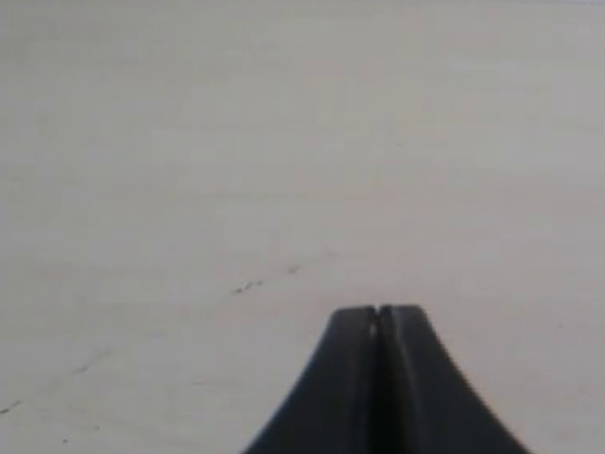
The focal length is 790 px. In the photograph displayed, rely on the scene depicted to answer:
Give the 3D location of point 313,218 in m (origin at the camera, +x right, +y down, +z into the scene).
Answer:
(0.006, -0.004, 0.434)

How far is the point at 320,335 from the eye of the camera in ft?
1.21

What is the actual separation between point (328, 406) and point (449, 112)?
0.46m

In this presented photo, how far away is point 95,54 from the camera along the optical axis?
1.916 ft

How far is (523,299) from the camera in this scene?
15.17 inches

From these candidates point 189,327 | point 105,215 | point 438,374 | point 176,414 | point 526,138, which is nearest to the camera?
point 438,374

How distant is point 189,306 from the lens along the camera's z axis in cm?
38.3

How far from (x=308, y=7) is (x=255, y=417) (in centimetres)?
42.1

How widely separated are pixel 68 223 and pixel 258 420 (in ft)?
0.54

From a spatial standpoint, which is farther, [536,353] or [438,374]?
[536,353]

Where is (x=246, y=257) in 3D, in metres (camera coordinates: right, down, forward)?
(-0.028, 0.015, 0.410)

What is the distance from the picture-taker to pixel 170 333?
1.212ft

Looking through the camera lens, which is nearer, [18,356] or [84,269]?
[18,356]

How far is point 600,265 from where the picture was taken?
40.5 cm

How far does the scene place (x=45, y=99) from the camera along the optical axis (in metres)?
0.53

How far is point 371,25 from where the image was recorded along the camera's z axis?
63.5 cm

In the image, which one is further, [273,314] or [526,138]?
[526,138]

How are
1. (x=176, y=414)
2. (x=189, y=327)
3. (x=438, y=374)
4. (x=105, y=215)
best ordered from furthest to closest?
(x=105, y=215), (x=189, y=327), (x=176, y=414), (x=438, y=374)

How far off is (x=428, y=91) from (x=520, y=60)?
0.09 metres

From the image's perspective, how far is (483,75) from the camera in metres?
0.57

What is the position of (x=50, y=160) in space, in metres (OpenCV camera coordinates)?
(-0.145, -0.039, 0.475)

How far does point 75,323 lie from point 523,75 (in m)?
0.36

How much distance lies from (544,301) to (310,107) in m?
0.22
